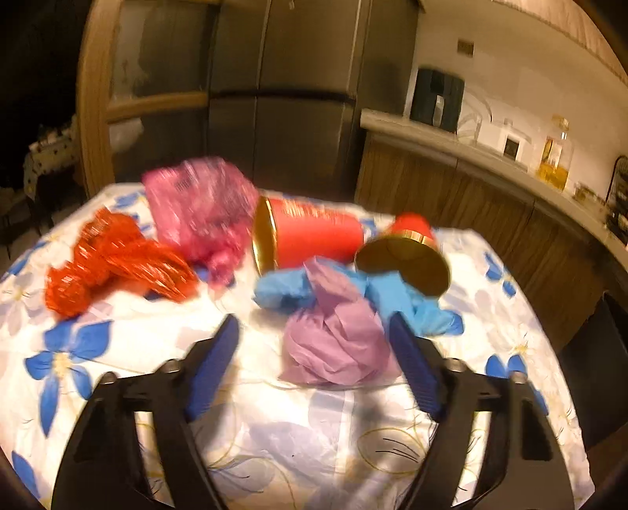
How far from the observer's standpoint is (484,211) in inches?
24.24

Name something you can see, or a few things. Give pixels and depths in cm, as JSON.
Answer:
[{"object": "floral tablecloth", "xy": [118, 353], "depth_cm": 11.6}, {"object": "purple tissue wad", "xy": [334, 345], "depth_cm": 12.5}]

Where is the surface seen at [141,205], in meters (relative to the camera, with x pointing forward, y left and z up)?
(0.288, 0.252, 0.076)

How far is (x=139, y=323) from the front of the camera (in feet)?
0.463

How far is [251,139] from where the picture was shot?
0.840 meters

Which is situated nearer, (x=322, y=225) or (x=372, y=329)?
(x=372, y=329)

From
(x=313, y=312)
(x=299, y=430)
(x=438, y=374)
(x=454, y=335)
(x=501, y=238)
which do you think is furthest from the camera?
(x=501, y=238)

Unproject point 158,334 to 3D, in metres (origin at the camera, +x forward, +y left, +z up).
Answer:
(0.139, 0.108, -0.054)

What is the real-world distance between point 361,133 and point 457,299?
710mm

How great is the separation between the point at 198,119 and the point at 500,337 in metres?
1.344

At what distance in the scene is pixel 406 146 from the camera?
2.220 ft

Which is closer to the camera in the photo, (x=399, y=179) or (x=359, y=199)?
(x=399, y=179)

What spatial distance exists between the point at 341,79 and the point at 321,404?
747 mm

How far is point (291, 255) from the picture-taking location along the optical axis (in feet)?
0.565

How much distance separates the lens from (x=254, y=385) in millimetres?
126

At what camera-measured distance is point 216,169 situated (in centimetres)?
19.5

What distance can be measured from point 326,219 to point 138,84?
1126 millimetres

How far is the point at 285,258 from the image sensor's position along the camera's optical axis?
0.170 metres
